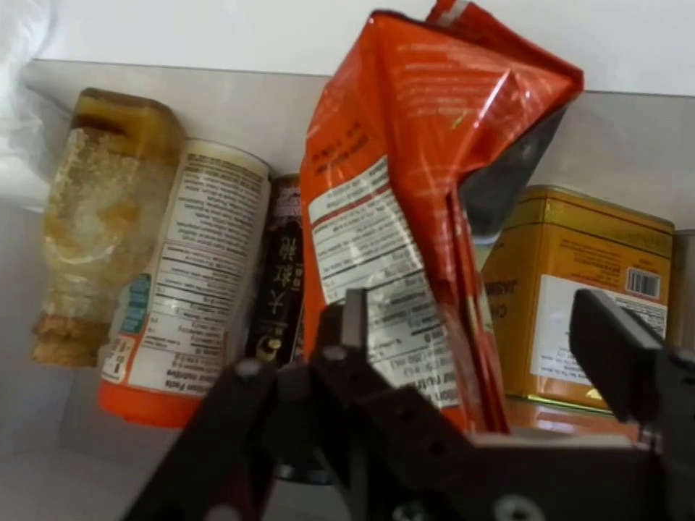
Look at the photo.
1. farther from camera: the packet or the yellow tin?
The yellow tin
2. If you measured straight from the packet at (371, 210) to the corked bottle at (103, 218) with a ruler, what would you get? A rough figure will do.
14 centimeters
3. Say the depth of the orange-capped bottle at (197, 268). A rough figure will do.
27 centimeters
